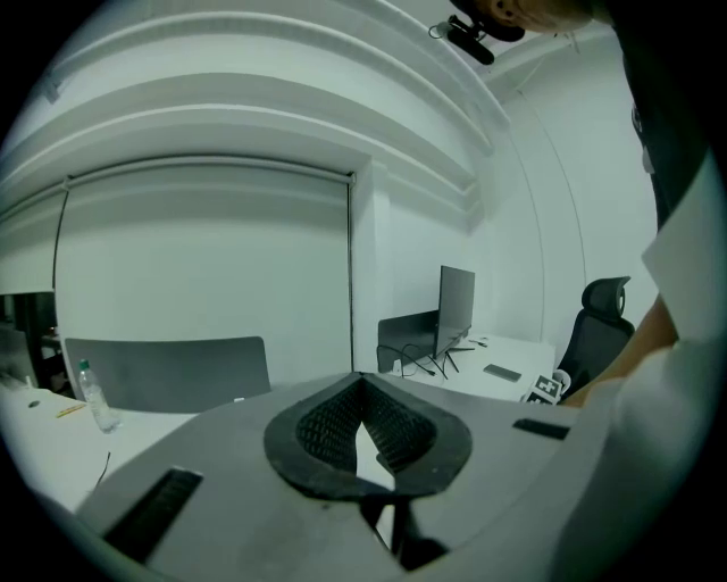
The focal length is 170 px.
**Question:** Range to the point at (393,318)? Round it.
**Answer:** Around 72 cm

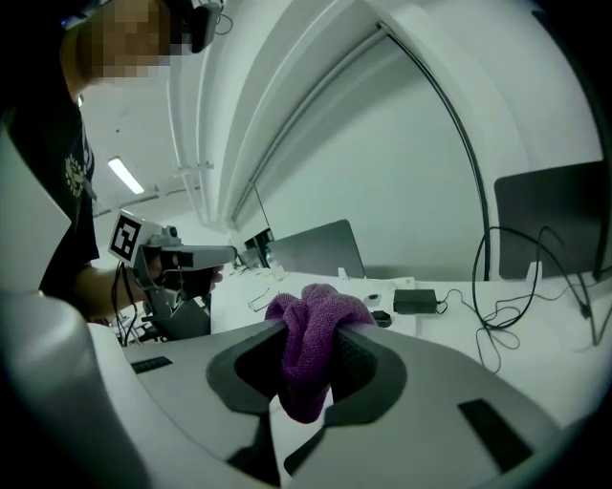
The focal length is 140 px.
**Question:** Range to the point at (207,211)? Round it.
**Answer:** Around 254 cm

